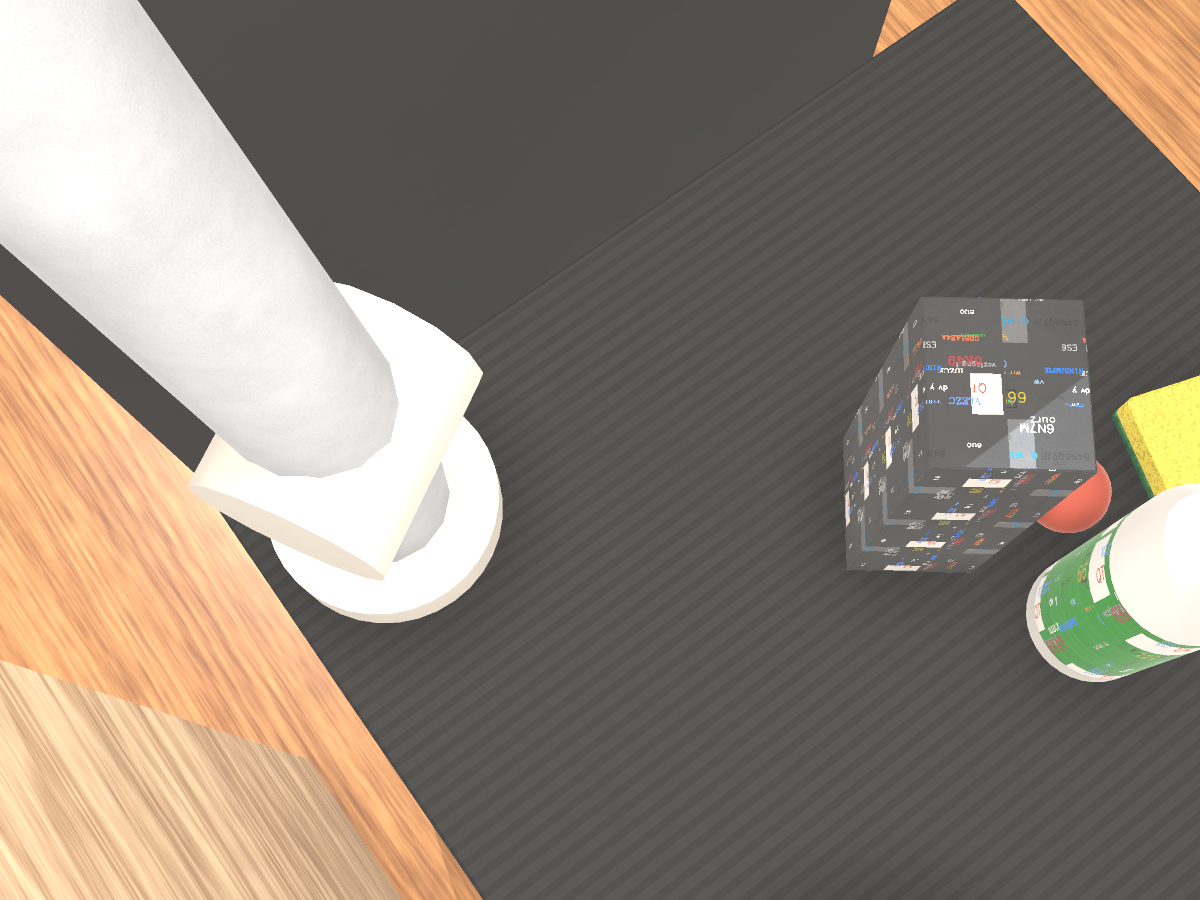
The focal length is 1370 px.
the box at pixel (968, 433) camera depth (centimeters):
53
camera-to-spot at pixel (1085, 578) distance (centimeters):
62
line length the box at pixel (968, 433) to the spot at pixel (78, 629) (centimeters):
127
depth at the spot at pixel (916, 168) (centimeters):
78
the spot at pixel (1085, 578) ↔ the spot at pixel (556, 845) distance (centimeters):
28
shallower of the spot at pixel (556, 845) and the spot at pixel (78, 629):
spot at pixel (556, 845)
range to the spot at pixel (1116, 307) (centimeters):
76
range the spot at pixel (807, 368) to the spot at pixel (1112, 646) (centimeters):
22
